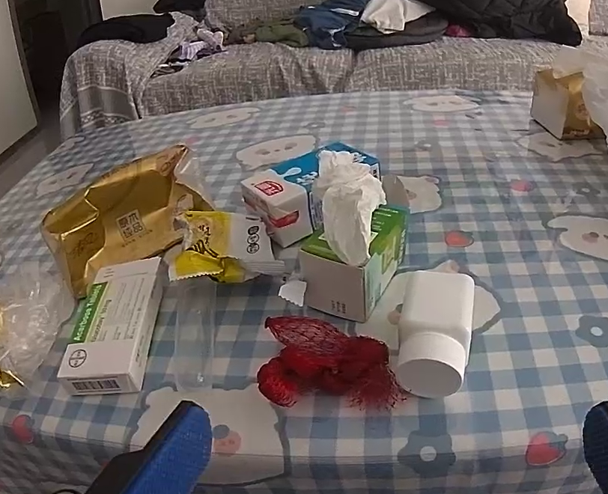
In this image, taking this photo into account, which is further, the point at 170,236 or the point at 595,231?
the point at 170,236

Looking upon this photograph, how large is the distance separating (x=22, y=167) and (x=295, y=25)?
203.7cm

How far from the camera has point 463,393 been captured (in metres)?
0.241

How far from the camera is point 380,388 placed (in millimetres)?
246

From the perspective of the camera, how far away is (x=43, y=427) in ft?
0.876

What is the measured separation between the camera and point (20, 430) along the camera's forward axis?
10.64 inches

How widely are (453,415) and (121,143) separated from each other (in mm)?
654

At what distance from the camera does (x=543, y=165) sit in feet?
1.462

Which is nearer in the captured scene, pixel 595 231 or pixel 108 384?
pixel 108 384

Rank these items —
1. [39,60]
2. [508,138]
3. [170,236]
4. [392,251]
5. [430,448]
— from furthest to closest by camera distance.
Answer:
[39,60] > [508,138] > [170,236] > [392,251] > [430,448]

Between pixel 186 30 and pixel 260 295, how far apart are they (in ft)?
4.947

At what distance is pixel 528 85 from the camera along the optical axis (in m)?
1.073

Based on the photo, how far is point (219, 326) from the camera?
320 mm

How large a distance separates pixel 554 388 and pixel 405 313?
10.0 centimetres

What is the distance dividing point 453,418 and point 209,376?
153 mm

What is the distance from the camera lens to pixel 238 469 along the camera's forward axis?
23.9 cm

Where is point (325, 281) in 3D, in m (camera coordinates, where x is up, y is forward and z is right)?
(-0.022, 0.294, 0.014)

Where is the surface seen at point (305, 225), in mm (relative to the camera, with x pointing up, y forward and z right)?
(18, 385, 1)

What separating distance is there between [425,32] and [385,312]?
3.819 feet

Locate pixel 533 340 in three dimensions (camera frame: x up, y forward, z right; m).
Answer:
(-0.059, 0.261, 0.144)

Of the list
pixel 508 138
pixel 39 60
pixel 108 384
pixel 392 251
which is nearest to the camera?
pixel 108 384

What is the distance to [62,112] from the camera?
128.4 centimetres

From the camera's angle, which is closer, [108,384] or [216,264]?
[108,384]
